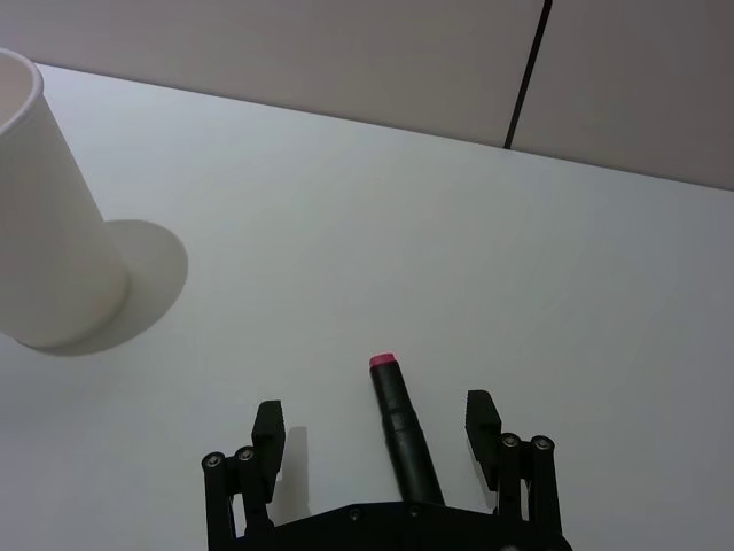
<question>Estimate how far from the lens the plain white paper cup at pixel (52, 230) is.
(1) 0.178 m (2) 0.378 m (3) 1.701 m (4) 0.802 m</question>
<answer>(1) 0.178 m</answer>
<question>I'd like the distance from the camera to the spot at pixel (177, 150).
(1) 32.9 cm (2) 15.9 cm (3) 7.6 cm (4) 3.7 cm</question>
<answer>(1) 32.9 cm</answer>
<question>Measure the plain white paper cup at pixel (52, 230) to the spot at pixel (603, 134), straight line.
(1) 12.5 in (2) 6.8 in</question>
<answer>(1) 12.5 in</answer>
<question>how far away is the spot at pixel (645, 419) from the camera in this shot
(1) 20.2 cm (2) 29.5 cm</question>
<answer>(1) 20.2 cm</answer>
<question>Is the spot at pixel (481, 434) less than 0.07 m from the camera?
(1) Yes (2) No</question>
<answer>(2) No</answer>
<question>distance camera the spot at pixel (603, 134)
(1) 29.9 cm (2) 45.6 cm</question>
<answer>(1) 29.9 cm</answer>
